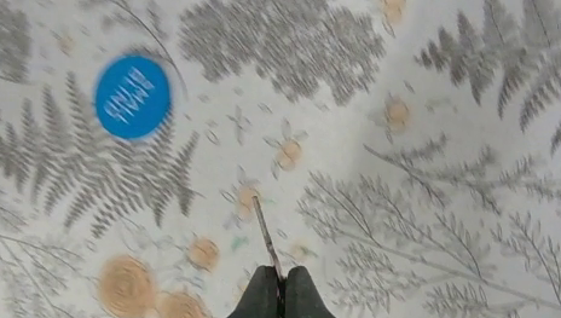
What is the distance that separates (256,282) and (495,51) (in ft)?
0.661

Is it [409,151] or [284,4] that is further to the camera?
[284,4]

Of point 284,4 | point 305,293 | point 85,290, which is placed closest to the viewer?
point 305,293

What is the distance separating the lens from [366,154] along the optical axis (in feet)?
0.930

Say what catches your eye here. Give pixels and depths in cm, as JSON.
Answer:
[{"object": "key", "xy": [269, 242], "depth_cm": 29.5}]

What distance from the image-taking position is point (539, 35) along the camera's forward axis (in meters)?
0.264

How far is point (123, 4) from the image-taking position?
33.2cm

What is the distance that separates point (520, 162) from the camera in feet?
0.859

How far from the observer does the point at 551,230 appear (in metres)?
0.255

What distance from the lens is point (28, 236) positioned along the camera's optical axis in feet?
1.118

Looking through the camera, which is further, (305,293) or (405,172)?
(405,172)

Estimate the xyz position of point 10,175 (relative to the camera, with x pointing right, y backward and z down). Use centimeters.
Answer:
(-17.9, -34.8, 1.2)

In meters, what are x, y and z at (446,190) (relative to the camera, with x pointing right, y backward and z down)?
(0.086, -0.271, 0.017)

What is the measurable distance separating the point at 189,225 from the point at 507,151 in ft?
0.590

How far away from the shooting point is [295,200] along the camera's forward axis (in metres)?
0.293

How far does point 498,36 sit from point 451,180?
0.249ft

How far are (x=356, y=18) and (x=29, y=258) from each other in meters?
0.254

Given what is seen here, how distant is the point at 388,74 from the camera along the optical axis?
28.4cm
